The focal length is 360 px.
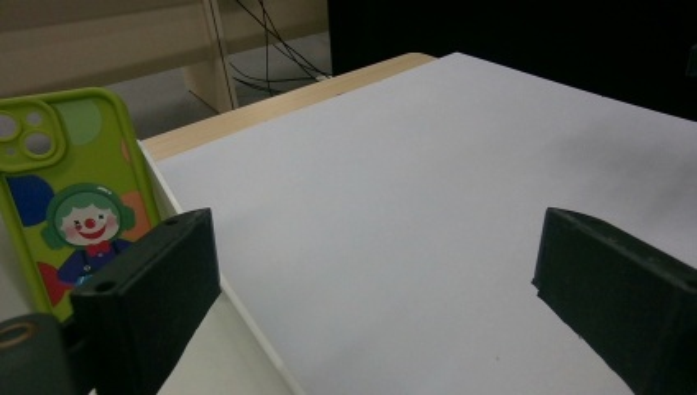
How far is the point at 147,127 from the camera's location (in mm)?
1771

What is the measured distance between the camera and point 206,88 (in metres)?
1.856

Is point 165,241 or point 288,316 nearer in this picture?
point 165,241

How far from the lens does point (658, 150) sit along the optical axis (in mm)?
403

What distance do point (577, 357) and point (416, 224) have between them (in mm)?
144

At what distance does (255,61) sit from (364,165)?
2.191 metres

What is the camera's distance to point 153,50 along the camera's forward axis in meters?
1.441

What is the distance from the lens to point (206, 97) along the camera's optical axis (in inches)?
75.09

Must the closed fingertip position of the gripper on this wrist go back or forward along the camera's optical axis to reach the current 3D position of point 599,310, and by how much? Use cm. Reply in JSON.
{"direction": "back", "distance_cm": 3.7}

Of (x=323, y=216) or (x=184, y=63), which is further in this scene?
(x=184, y=63)

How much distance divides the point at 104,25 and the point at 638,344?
168.0 cm

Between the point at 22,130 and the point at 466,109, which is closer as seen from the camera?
the point at 22,130

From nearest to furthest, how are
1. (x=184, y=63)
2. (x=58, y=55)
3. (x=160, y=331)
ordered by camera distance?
(x=160, y=331) < (x=58, y=55) < (x=184, y=63)

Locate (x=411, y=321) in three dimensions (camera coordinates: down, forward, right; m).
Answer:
(0.082, 0.237, 0.042)

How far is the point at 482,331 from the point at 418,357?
0.048 metres

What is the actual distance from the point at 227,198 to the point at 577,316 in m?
0.300

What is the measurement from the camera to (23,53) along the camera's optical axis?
118.3cm

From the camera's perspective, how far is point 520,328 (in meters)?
0.234

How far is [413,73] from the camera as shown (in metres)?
0.577

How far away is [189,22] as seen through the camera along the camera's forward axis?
4.789ft

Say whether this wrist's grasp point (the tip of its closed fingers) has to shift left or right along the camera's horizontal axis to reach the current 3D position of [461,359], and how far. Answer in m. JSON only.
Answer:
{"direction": "right", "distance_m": 0.059}

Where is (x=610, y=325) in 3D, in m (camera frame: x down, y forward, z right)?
(0.027, 0.074, 0.055)

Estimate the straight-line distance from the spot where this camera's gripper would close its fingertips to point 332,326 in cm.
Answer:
14.4

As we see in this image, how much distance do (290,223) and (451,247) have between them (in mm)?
136

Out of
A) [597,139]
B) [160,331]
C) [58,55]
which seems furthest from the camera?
[58,55]

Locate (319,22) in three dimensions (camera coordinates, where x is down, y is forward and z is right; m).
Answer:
(-0.892, 1.805, -0.146)

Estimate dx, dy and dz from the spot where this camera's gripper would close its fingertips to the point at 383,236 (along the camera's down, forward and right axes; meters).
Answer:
(0.024, 0.184, 0.020)
